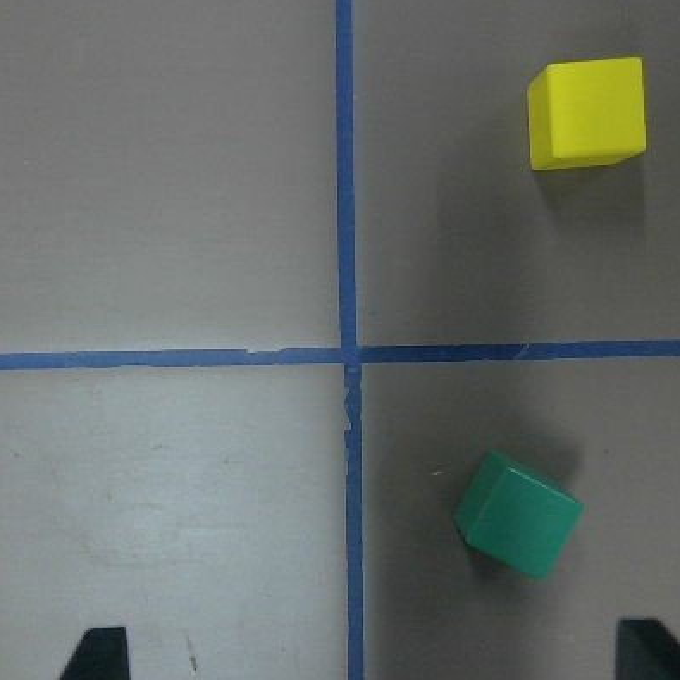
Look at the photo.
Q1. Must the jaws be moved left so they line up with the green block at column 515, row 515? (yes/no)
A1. No.

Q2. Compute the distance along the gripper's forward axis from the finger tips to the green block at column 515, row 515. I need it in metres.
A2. 0.270m.

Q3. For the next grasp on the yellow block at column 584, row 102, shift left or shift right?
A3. Right!

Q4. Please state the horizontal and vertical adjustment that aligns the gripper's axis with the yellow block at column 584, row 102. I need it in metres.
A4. 0.131m right / 0.159m up.

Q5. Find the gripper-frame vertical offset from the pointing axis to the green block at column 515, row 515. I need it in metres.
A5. 0.061m down.

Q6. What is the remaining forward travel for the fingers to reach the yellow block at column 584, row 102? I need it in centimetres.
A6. 27.7cm forward.

